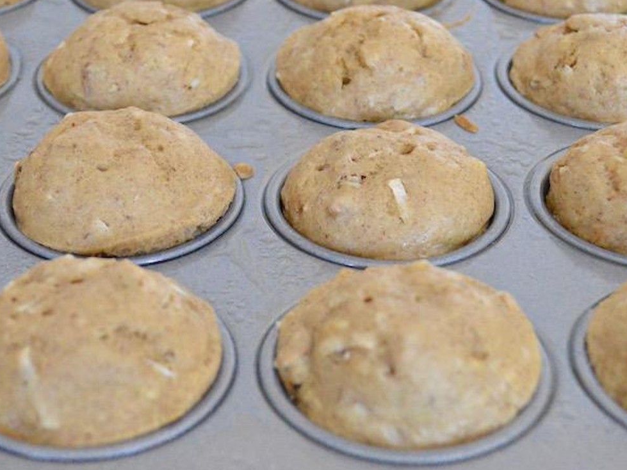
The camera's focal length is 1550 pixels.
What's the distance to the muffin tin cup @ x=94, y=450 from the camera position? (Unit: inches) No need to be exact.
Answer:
10 in
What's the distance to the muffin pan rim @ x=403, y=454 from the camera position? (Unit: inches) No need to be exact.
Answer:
10 in
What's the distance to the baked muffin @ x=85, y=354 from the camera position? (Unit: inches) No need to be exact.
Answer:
10 in
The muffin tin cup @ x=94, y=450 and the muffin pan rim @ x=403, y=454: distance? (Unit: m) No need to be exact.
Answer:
0.05 m
